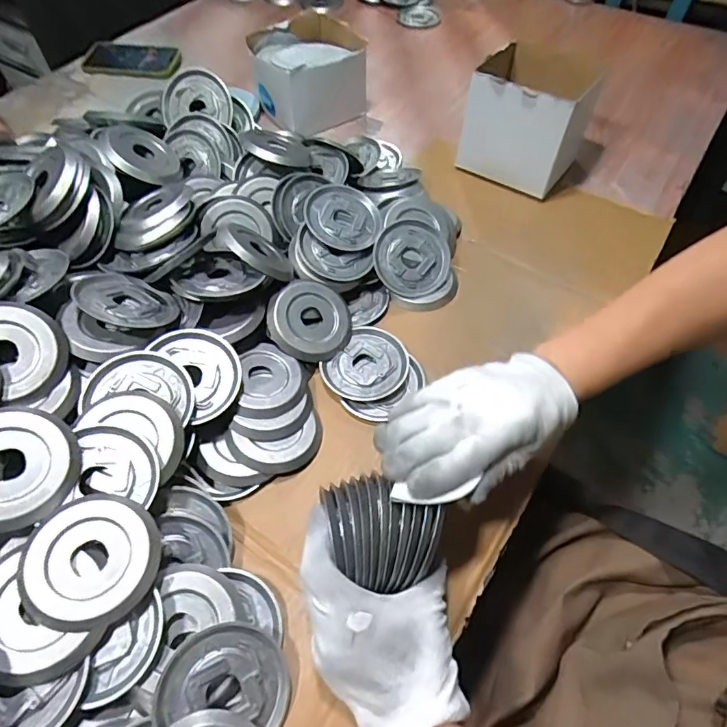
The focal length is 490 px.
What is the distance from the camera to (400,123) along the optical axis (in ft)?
2.565

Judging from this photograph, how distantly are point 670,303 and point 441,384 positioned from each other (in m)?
0.173

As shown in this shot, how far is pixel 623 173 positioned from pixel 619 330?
0.447 meters

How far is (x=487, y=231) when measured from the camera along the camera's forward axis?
60.8cm

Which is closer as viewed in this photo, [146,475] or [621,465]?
[146,475]

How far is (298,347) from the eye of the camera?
1.550 ft

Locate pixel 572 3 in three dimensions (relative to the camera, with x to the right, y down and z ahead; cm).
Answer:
(46.1, -79.4, 108.2)

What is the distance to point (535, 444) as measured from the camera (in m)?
0.365

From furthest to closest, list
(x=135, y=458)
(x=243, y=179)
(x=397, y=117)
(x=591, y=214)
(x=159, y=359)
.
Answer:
(x=397, y=117) > (x=591, y=214) > (x=243, y=179) > (x=159, y=359) > (x=135, y=458)

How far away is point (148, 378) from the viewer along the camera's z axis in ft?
1.352

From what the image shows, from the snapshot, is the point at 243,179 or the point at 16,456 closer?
the point at 16,456

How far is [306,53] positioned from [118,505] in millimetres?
756

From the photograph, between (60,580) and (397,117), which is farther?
(397,117)

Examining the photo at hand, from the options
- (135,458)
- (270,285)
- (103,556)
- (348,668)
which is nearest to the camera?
(348,668)

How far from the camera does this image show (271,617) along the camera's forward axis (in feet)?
1.203

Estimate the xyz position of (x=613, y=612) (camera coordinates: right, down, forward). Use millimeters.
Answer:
(220, 220, 433)

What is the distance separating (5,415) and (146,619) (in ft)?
0.577

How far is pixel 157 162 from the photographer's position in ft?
1.823

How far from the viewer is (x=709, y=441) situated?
1255 mm

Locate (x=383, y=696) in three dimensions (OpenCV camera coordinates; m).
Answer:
(0.012, 0.203, 0.299)

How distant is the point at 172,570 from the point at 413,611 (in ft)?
0.575

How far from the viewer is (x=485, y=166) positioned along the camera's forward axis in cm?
65.8

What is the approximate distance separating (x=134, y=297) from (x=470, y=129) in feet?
1.500
